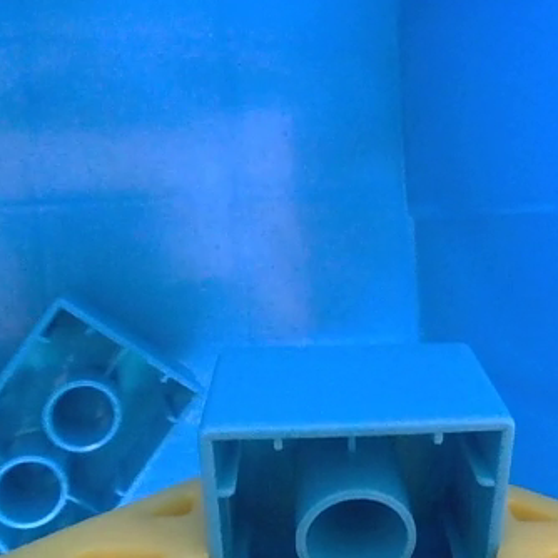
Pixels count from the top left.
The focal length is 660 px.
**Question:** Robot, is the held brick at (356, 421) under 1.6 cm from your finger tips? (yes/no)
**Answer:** No.

